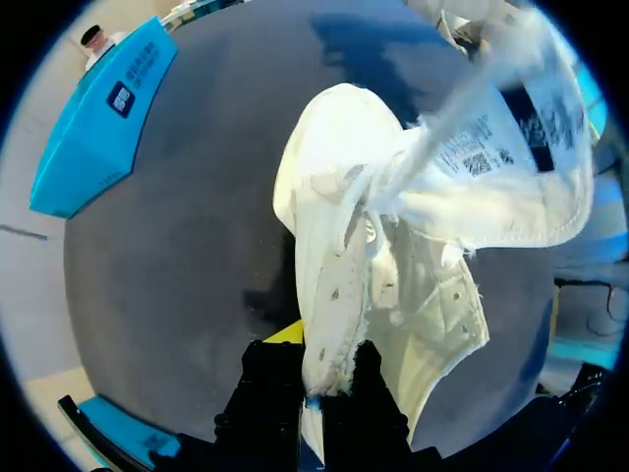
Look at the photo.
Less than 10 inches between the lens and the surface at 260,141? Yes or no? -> yes
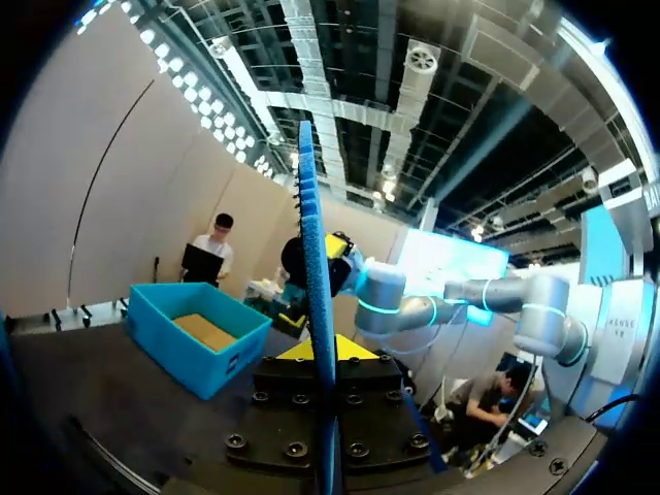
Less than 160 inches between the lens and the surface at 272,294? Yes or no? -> yes
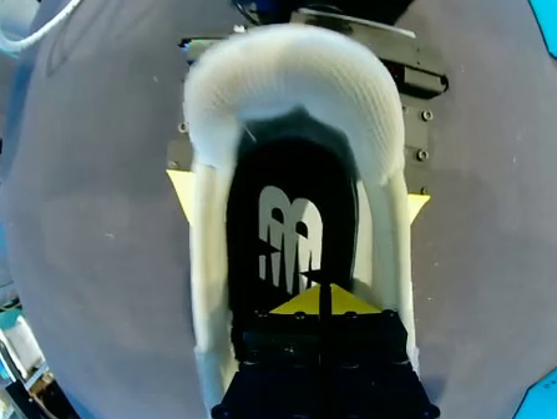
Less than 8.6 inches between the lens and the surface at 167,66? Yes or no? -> yes
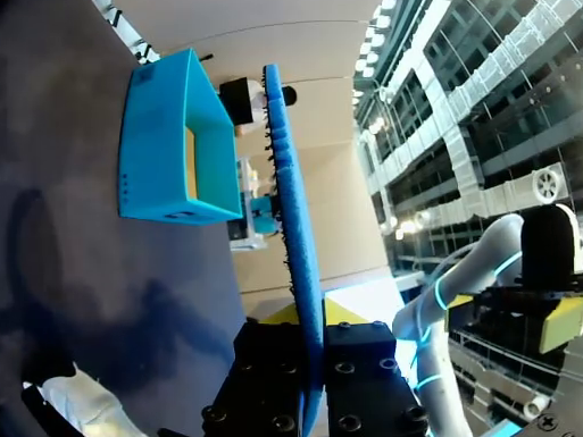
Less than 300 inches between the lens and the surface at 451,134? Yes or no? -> yes
